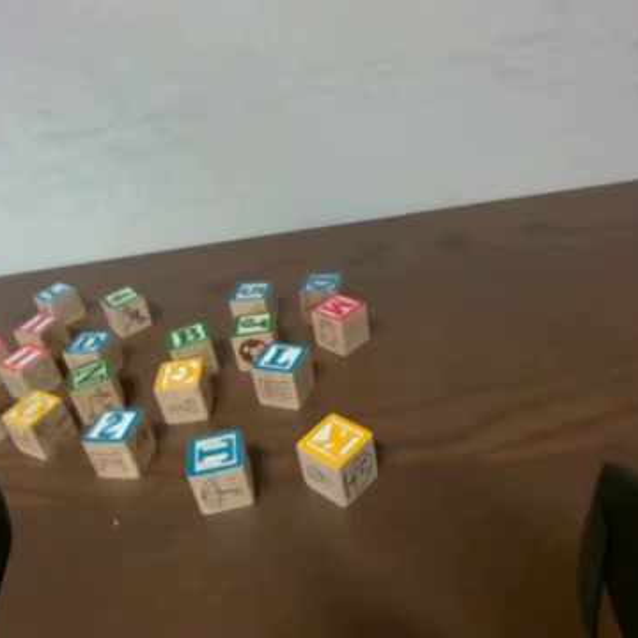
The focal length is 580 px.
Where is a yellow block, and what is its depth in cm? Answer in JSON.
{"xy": [334, 442], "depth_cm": 29.8}
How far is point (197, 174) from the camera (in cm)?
59.5
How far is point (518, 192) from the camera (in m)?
0.59
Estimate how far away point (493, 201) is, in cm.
59.7
